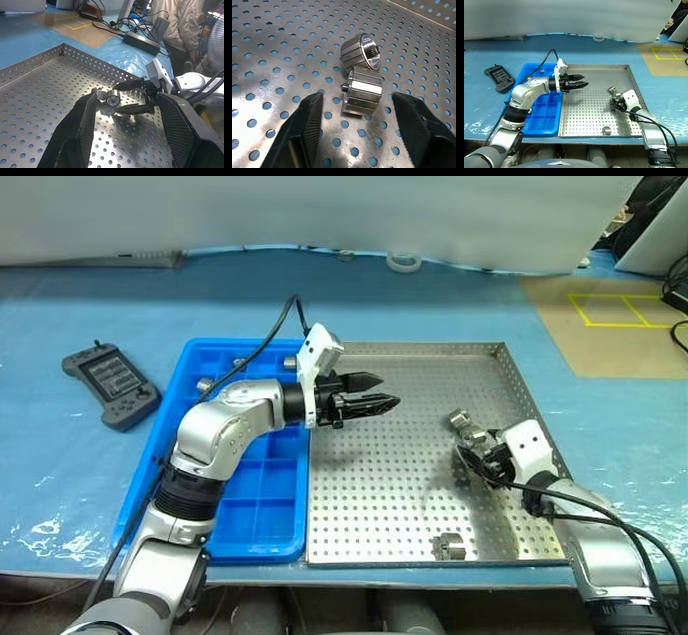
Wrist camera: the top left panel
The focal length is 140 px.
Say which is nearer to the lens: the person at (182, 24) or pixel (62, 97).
The nearer one is pixel (62, 97).

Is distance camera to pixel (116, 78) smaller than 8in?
No

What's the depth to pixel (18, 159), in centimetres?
17.7cm, roughly.

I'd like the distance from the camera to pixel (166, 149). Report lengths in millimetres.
270mm or so.

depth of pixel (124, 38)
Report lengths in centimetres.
Somewhere near 74.0cm.

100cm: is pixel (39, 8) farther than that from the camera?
No

